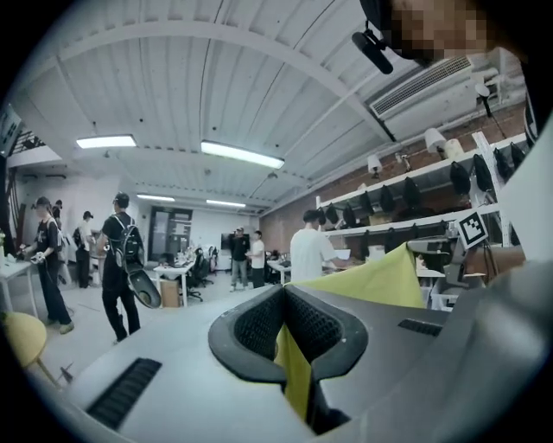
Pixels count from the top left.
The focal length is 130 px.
the point at column 395, row 239 vs the point at column 187, row 144, which is further away -> The point at column 187, row 144
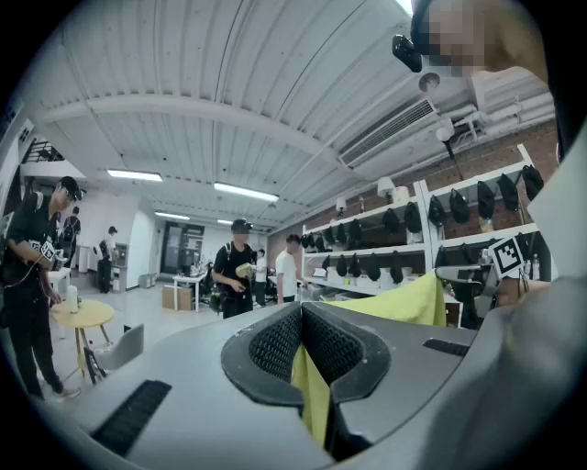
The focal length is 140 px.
the point at column 340, row 176 vs the point at column 194, row 143, which is further away -> The point at column 340, row 176
